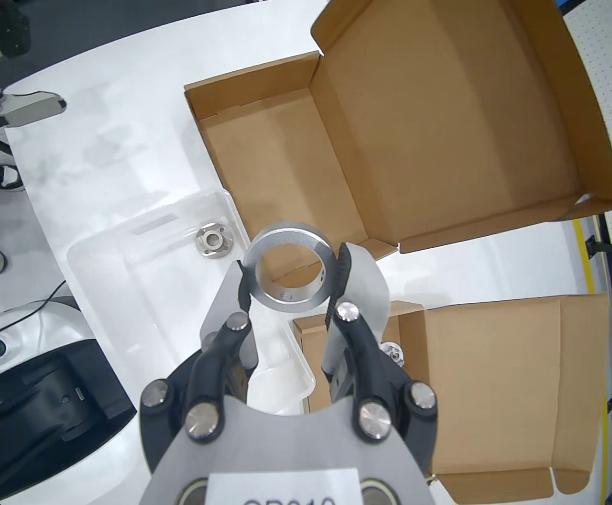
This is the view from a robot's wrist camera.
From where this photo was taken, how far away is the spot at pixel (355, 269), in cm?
10.0
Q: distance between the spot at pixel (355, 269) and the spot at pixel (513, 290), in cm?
62.0
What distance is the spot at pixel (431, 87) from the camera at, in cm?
22.7
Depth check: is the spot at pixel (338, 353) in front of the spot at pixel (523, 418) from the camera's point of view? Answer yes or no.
yes
